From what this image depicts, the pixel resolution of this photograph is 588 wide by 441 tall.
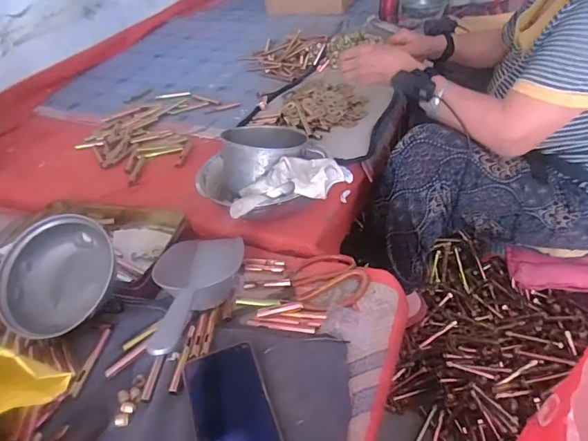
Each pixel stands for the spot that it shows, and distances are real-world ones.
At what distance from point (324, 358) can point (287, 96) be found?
66.2 cm

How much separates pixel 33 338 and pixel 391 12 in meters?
1.362

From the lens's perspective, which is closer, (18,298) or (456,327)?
(18,298)

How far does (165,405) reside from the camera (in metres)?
0.451

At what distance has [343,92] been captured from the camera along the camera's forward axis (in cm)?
97.9

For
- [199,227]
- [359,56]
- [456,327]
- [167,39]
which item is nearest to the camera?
[199,227]

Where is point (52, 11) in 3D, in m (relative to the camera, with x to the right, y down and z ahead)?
(-0.624, -0.540, 1.134)

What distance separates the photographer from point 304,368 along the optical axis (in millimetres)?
472

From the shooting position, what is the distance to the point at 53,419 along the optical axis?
0.447m

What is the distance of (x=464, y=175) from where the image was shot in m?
0.724

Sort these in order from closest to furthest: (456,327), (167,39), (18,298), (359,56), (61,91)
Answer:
(18,298)
(359,56)
(456,327)
(61,91)
(167,39)

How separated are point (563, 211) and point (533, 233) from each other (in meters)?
0.067

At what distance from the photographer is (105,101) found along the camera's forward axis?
3.427ft

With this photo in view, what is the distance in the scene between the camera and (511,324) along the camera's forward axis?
957 mm

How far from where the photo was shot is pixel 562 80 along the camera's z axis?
651mm

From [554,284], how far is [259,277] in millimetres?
638

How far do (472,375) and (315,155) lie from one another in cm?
55.1

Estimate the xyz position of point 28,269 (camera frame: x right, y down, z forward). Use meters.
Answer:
(-0.338, 0.063, 0.559)

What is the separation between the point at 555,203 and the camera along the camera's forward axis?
2.462 feet

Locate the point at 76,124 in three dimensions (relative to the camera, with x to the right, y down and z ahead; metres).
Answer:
(-0.476, -0.211, 0.963)

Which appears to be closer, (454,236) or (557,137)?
(557,137)

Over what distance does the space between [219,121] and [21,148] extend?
41.4 cm

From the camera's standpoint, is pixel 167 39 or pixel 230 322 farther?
pixel 167 39
